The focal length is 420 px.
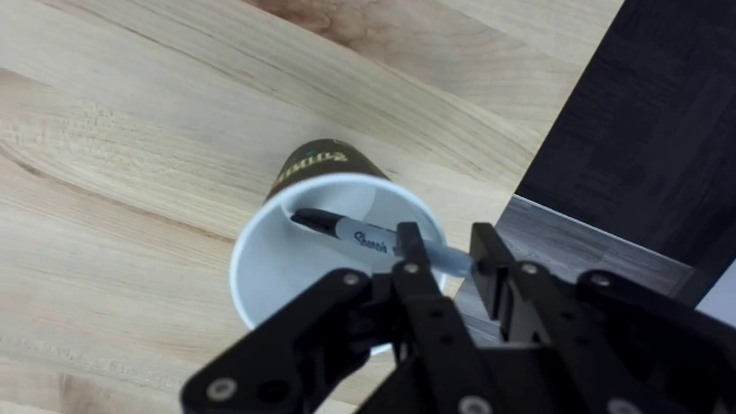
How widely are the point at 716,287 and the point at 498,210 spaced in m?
1.41

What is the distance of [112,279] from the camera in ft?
0.95

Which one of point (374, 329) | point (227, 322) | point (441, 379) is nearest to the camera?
point (441, 379)

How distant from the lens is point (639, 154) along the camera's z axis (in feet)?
3.87

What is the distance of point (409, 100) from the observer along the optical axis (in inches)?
10.07

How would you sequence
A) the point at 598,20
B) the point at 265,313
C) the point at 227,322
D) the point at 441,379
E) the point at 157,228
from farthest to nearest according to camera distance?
the point at 227,322
the point at 157,228
the point at 598,20
the point at 265,313
the point at 441,379

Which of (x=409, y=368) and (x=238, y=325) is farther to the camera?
(x=238, y=325)

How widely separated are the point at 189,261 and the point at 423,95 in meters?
0.19

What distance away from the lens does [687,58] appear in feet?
3.56

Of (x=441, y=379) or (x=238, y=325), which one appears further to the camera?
(x=238, y=325)

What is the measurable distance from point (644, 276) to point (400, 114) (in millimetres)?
1406

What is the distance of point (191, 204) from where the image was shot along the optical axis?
27.3 centimetres

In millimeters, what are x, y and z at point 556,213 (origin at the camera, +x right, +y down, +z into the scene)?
(546, 15, 1240)

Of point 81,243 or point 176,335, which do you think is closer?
point 81,243

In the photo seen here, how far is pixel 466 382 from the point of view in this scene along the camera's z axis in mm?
74

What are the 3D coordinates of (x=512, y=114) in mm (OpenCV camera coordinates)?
(88, -59, 263)

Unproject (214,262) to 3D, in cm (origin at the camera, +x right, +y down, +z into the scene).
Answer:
(-10.8, 3.7, 29.0)

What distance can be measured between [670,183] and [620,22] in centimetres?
49.2

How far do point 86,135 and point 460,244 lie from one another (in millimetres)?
247

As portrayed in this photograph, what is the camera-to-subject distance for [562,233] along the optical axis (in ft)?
4.17

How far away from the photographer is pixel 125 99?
247mm

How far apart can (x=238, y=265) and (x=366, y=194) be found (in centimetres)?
11.9

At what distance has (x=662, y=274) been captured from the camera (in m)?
1.34
